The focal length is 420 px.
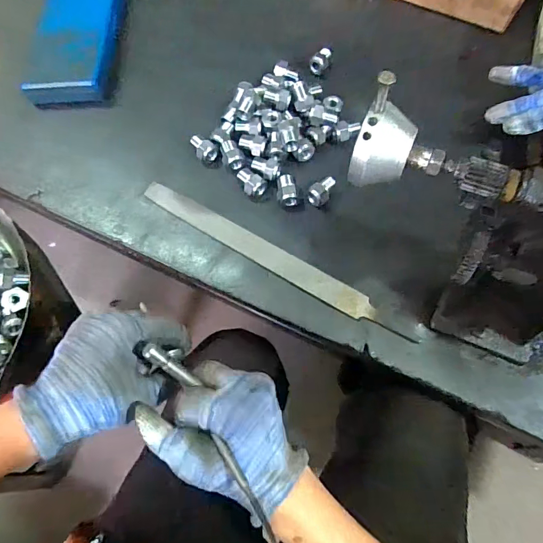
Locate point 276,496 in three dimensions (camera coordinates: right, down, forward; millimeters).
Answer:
(4, 159, 311)

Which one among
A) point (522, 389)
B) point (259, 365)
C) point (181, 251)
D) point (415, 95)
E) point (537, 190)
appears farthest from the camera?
point (415, 95)

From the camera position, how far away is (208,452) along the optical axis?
0.960ft

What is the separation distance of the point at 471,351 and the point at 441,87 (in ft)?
1.206

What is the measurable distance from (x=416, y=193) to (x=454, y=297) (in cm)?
12.7

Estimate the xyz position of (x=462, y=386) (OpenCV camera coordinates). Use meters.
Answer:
(0.164, 0.097, 0.367)

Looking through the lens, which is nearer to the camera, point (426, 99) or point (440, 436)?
point (440, 436)

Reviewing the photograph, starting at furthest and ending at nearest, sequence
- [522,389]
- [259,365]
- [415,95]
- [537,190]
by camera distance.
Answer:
1. [415,95]
2. [259,365]
3. [522,389]
4. [537,190]

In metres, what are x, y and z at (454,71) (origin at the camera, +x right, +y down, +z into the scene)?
(0.242, -0.264, 0.537)

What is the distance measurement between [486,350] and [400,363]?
7.5 cm

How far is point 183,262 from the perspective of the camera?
0.418m

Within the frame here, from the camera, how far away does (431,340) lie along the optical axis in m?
0.372

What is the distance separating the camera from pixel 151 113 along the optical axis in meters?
0.489

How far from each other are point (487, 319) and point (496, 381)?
2.09 inches

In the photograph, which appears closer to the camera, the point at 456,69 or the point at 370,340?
the point at 370,340

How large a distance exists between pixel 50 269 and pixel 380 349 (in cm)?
48.5

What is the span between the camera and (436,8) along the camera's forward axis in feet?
1.701

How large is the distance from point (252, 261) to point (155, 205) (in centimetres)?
12.2

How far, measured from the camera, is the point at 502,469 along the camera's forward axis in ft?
2.690

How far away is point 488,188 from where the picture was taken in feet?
0.792

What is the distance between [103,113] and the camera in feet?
1.604

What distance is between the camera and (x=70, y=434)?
0.943 ft
